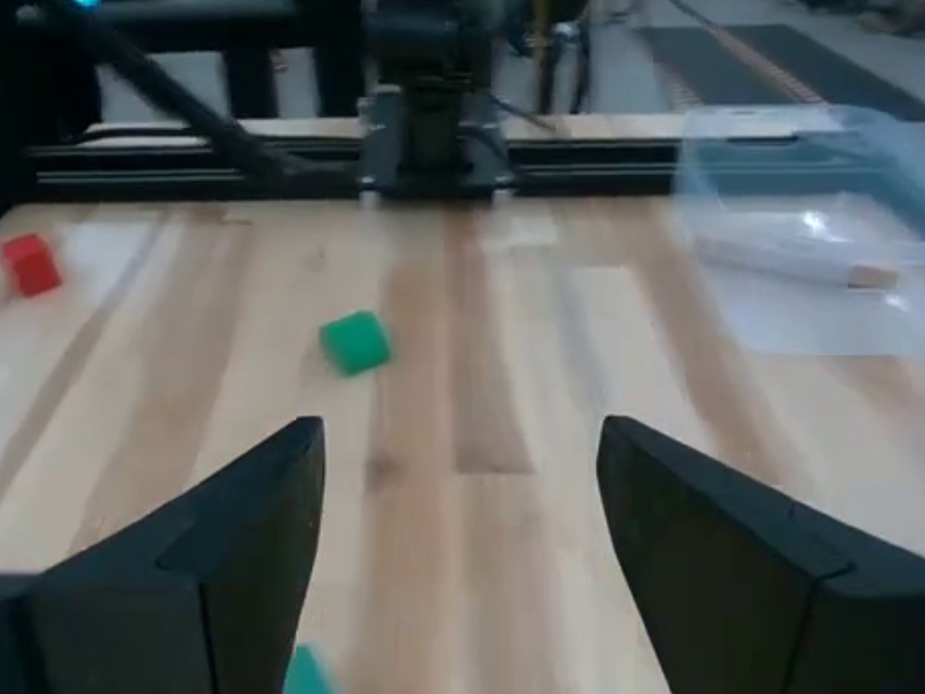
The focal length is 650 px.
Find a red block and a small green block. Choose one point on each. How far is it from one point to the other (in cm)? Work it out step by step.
Red block: pixel (25, 250), depth ≈ 44.6 cm
Small green block: pixel (356, 341), depth ≈ 38.5 cm
Offset in the image plane ≈ 24.1 cm
Depth offset = 44.6 - 38.5 = 6.1 cm
Straight-line distance = sqrt(offset in the image plane^2 + depth offset^2) = sqrt(24.1^2 + 6.1^2) = 24.9 cm
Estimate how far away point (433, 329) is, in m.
0.417
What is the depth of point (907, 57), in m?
3.666
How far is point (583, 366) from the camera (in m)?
0.386
